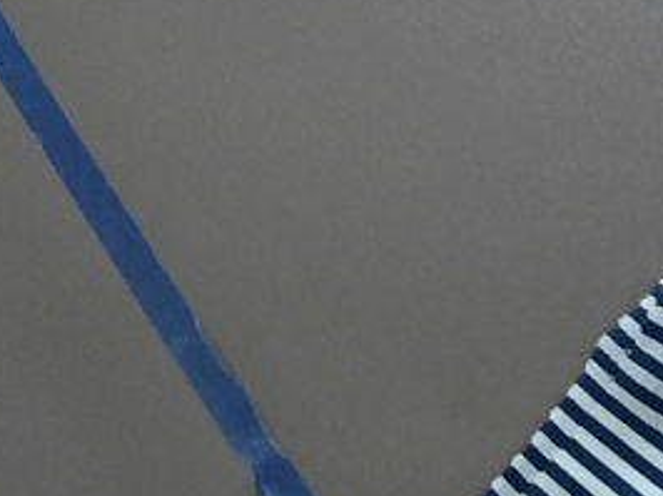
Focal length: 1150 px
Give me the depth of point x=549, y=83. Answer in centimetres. approximately 25.2 centimetres
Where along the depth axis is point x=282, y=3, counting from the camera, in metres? approximately 0.282 metres
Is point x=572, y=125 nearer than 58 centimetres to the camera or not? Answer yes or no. yes
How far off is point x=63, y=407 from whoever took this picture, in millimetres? approximately 275 millimetres
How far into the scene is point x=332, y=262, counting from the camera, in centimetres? approximately 25.8 centimetres
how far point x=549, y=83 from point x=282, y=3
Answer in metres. approximately 0.070 metres
